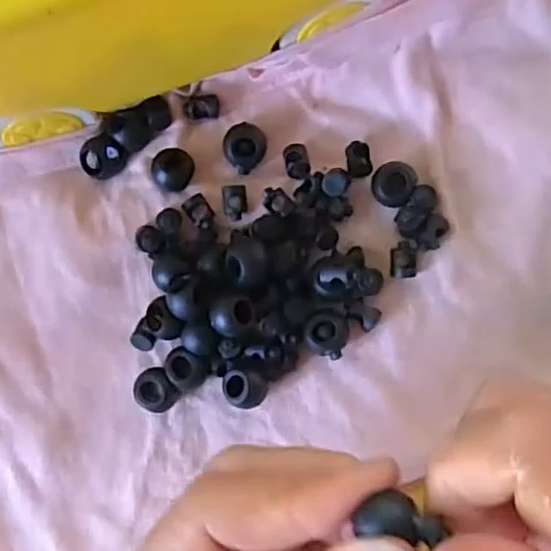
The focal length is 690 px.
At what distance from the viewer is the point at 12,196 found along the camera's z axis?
256 millimetres

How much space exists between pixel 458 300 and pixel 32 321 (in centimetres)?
15.3

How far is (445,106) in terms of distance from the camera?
242mm

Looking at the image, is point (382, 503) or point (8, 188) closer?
point (382, 503)

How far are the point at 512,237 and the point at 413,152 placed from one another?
0.147 feet

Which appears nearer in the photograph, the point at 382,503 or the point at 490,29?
the point at 382,503

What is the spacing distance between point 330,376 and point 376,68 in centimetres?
11.0

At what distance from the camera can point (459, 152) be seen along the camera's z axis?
241 mm

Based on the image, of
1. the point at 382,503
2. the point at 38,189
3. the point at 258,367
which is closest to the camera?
the point at 382,503

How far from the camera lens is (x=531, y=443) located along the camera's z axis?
13.9cm

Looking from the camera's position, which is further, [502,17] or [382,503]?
[502,17]

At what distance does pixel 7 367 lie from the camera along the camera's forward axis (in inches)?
9.79

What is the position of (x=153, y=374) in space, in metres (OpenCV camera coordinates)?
(-0.042, 0.034, 0.237)

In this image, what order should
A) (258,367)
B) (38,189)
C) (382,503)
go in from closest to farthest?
(382,503) < (258,367) < (38,189)

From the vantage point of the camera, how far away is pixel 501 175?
239 mm

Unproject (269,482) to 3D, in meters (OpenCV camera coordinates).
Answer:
(-0.002, 0.048, 0.161)

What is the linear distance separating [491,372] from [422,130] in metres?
0.09

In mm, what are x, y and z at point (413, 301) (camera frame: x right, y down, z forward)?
(47, 9, 238)

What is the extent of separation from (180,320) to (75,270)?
0.05 m

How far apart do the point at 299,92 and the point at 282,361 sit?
0.10 meters

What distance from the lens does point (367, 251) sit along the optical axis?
0.793ft

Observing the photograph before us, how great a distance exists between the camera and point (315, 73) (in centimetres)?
24.7

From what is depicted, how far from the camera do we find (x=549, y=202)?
0.24 metres
